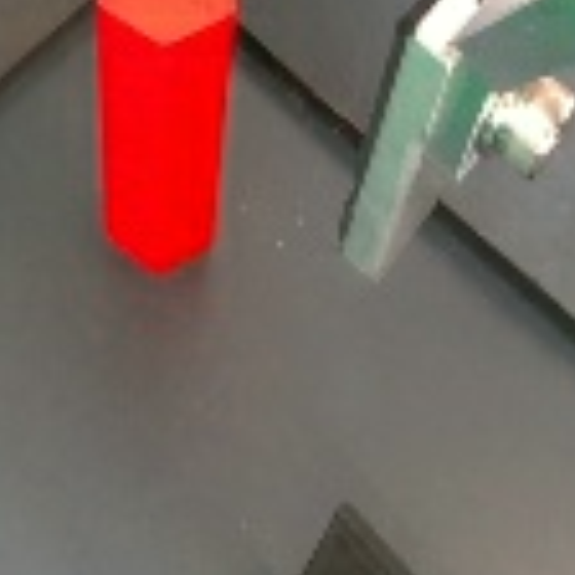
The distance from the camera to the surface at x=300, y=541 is 0.29 m.
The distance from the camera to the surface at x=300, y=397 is 0.32 m.
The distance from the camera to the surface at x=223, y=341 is 0.32 m.
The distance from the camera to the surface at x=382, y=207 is 0.13 m.
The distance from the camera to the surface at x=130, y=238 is 0.32 m.
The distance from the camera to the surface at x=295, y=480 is 0.30 m.
